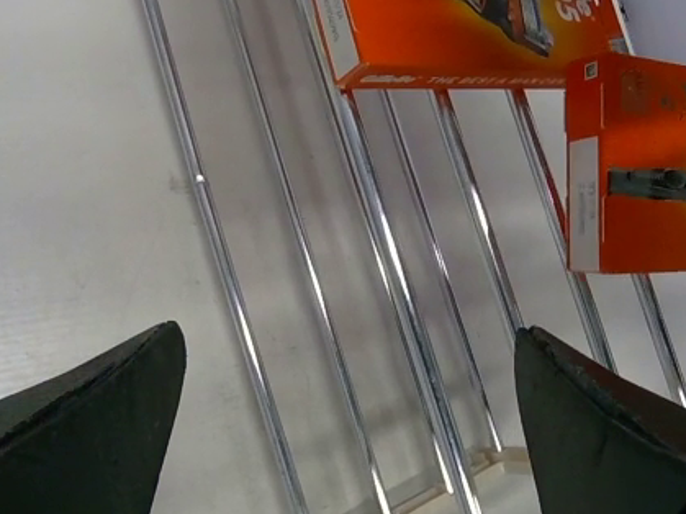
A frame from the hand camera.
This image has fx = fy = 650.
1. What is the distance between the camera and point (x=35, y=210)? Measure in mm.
382 mm.
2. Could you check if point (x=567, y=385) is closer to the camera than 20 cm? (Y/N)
Y.
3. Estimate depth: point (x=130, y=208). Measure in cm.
41.2 cm.
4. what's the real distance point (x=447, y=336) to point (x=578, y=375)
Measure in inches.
16.6 in.
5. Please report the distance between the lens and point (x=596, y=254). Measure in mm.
283 mm.
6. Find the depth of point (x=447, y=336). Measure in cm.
52.4 cm.
